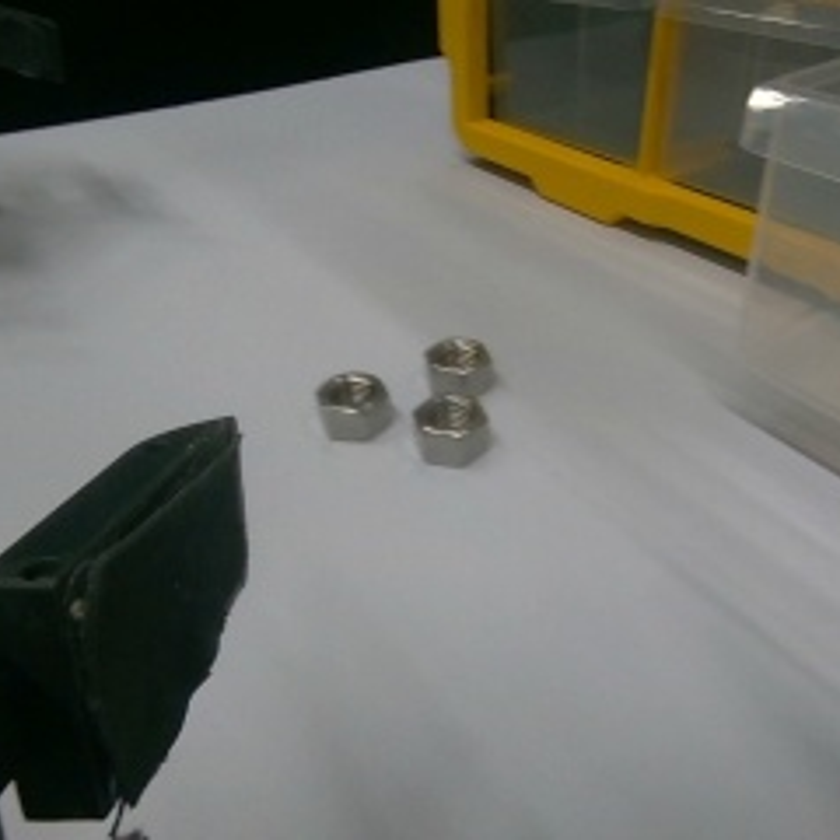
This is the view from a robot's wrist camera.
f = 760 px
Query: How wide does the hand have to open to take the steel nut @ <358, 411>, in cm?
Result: Somewhere near 2.0cm.
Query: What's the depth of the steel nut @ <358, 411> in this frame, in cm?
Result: The steel nut @ <358, 411> sits about 23.0cm away.
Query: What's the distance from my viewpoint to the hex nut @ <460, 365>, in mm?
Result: The hex nut @ <460, 365> sits about 263mm away.
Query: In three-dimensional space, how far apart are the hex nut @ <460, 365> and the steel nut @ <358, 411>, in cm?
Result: approx 4.7cm
